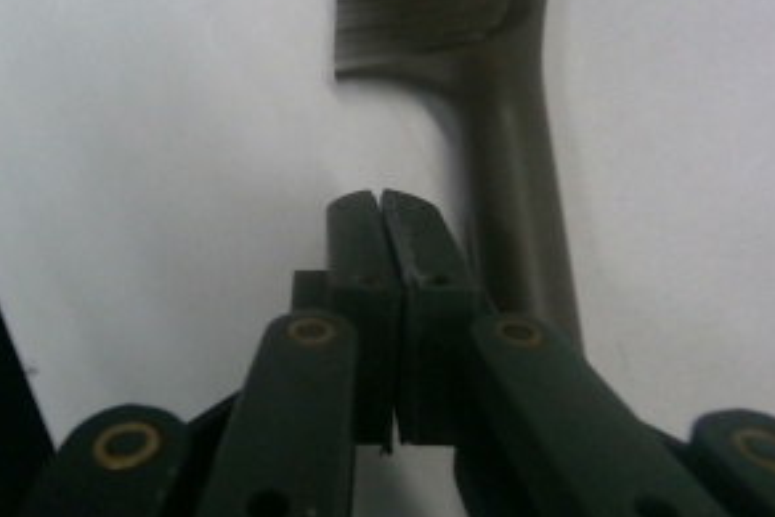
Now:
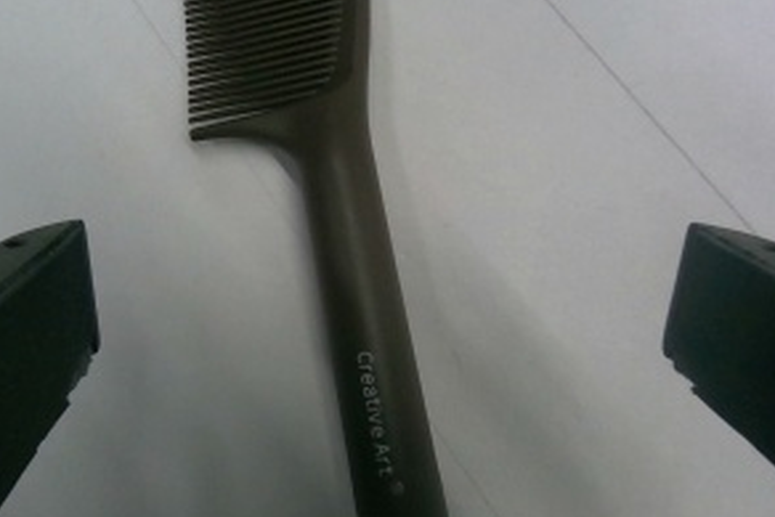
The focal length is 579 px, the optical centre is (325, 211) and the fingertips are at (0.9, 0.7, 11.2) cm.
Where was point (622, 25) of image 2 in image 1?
out of view
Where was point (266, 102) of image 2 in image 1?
[425, 45]
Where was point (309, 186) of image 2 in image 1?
[468, 139]
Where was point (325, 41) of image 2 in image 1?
out of view
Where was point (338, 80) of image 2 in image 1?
[510, 25]
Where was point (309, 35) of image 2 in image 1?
out of view
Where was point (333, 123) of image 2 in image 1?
[502, 73]
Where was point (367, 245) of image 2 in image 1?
[537, 209]
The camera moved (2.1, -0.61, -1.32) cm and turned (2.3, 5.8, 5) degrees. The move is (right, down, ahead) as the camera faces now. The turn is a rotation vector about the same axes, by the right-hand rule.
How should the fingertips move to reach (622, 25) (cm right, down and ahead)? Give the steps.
Same point in image 1: out of view, so can't triangulate
Estimated depth ≈ 15.4 cm
Right of the camera = (x − centre x) × depth ÷ focal length = (622 − 325) × 15.4 ÷ 579 = 7.9 cm
Down from the camera = (y − centre y) × depth ÷ focal length = (25 − 211) × 15.4 ÷ 579 = -4.9 cm
From the fingertips = (right, down, depth) − fingertips = (7.9, -4.9, 15.4) − (0.9, 0.7, 11.2) = (7.0, -5.6, 4.2) cm
If I closed now, would that point be between the fingertips? no
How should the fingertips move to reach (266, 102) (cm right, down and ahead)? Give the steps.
Same point in image 1: (425, 45)
Lens distortion: small
With the camera's turn undone = (425, 45) rotated by (-2.3, -5.8, -5) degrees = (351, 66)
Shift in x = 351 − 266 = 85 px
Pixels from centre = 351 − 325 = 26 px
Depth = (focal length × move right − pixels from centre × move ahead) ÷ shift = (579 × 2.1 − 26 × (-1.32)) ÷ 85 = (1215.9 − (-34.32)) ÷ 85 = 1250.22 ÷ 85 = 14.7 cm
Right of the camera = (x − centre x) × depth ÷ focal length = (266 − 325) × 14.7 ÷ 579 = -1.5 cm
Down from the camera = (y − centre y) × depth ÷ focal length = (102 − 211) × 14.7 ÷ 579 = -2.8 cm
From the fingertips = (right, down, depth) − fingertips = (-1.5, -2.8, 14.7) − (0.9, 0.7, 11.2) = (-2.4, -3.5, 3.5) cm
If I closed now, would that point be between the fingertips? no
